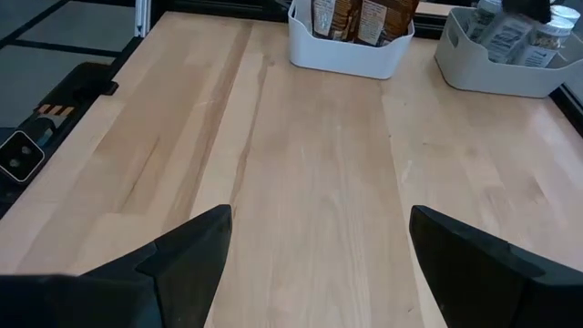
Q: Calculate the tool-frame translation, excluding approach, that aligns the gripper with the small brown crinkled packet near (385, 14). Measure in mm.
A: right 128 and up 113
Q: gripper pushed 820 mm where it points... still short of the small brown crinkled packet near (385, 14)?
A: Nope
